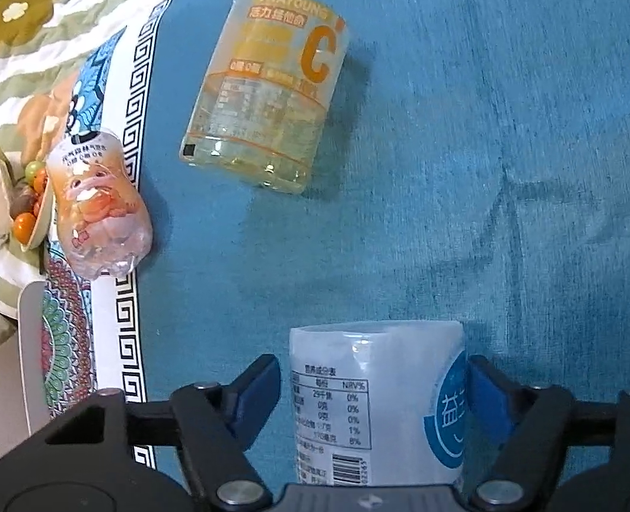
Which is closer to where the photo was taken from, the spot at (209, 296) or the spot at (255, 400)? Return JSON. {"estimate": "spot at (255, 400)"}
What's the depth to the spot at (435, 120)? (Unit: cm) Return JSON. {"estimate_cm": 18.1}
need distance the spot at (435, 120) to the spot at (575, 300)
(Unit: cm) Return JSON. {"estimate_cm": 9.6}
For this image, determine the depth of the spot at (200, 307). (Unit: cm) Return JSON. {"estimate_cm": 24.3}
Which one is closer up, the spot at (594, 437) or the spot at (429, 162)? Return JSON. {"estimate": "spot at (594, 437)"}
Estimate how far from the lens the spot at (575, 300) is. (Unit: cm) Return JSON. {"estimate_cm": 14.5}
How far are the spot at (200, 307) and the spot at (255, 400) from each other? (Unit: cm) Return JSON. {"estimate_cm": 13.8}
